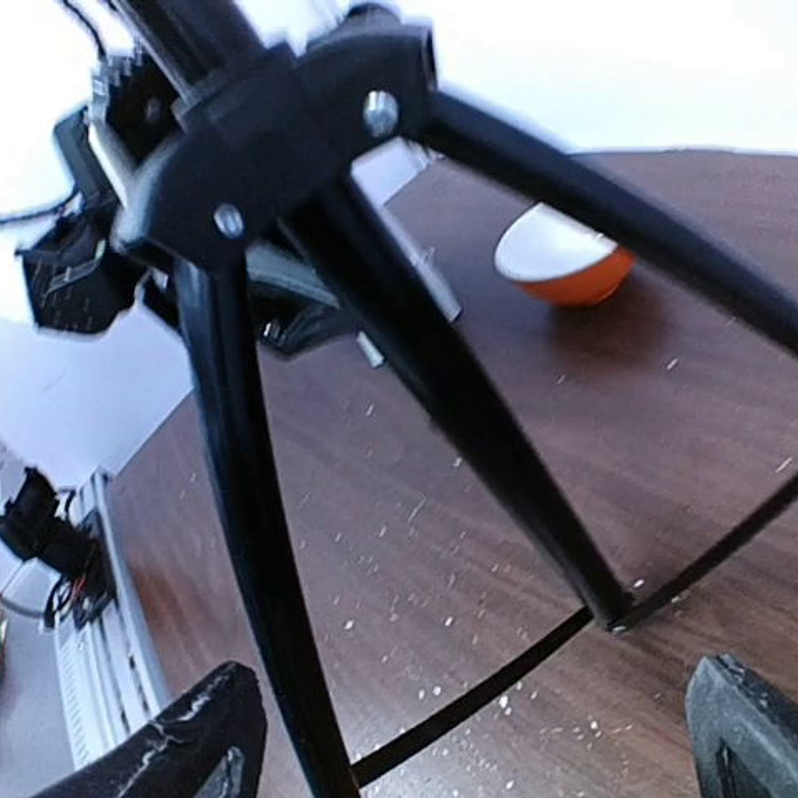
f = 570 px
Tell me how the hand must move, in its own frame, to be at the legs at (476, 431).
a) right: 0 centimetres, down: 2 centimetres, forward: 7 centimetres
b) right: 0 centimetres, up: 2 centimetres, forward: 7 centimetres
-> b
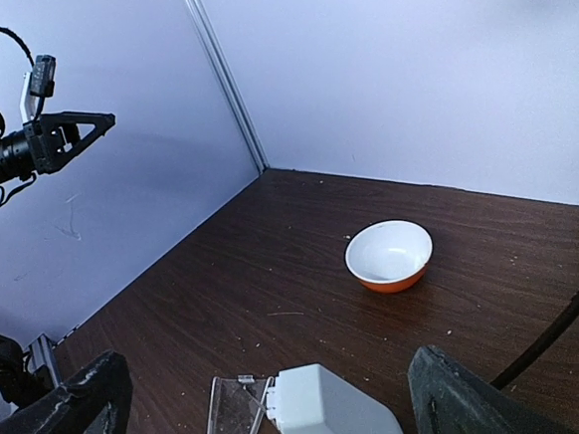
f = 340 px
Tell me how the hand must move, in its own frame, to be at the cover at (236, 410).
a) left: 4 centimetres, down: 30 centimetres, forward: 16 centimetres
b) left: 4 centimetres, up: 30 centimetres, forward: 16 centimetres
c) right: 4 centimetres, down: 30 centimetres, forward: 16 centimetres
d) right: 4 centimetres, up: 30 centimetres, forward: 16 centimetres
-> a
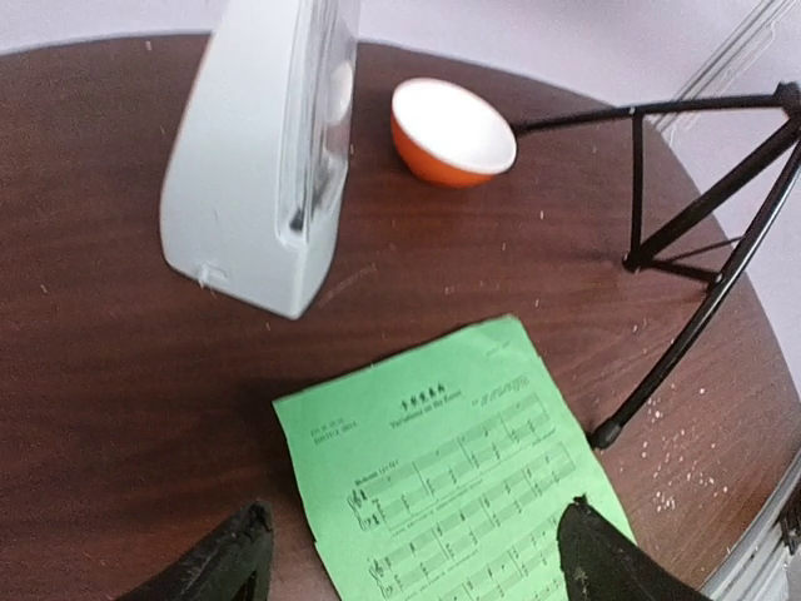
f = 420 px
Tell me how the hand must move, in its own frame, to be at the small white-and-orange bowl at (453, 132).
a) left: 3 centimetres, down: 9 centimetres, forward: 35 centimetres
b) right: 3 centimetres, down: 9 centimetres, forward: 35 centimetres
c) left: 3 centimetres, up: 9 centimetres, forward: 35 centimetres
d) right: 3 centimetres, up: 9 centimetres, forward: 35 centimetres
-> d
